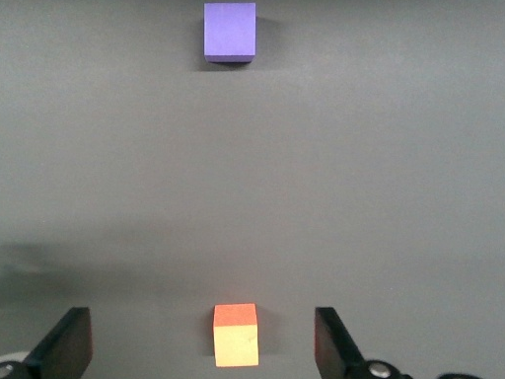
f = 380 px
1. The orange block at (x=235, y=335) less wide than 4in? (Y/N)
Y
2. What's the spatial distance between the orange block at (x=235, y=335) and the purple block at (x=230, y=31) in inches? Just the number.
15.6
